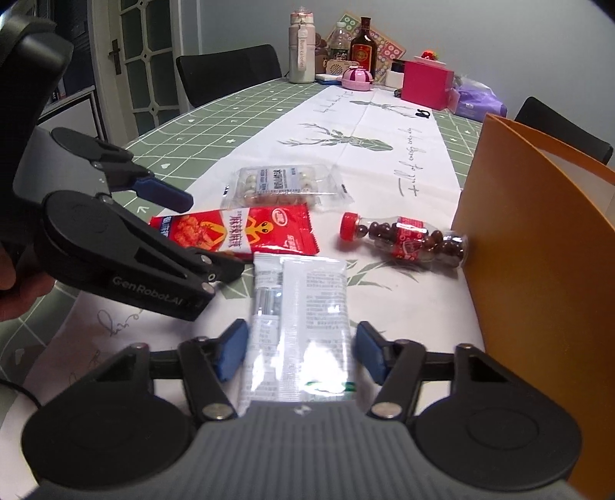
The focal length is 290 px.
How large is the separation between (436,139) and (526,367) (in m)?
0.43

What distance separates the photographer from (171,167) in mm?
323

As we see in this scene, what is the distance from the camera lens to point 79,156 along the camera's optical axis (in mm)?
123

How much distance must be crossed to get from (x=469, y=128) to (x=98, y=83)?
195.5 cm

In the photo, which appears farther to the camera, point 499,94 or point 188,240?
point 499,94

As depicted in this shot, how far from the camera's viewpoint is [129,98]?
1.37 m

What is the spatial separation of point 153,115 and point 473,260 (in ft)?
6.02

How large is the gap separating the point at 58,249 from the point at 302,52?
33.14 inches

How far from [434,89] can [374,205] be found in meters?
0.57

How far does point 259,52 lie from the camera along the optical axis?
0.78 metres

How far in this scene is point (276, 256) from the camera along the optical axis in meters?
0.17

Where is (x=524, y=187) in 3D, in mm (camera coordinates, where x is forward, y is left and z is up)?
(124, -124, 41)

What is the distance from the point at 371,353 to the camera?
0.367 feet

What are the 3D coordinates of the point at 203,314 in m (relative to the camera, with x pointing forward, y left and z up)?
(0.171, 0.062, -0.034)

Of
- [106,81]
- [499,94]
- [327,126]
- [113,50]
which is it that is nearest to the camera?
[327,126]

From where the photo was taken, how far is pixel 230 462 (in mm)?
41

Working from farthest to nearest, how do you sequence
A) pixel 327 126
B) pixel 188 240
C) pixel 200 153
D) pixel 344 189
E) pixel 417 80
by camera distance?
pixel 417 80
pixel 327 126
pixel 200 153
pixel 344 189
pixel 188 240

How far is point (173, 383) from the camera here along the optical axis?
129 mm

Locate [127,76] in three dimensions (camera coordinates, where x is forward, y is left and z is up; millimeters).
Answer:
(1257, 1087, 1132)

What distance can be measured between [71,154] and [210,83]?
688mm

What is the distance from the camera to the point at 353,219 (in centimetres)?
20.6

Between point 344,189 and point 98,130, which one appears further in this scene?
point 98,130

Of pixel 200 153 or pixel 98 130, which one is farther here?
pixel 98 130
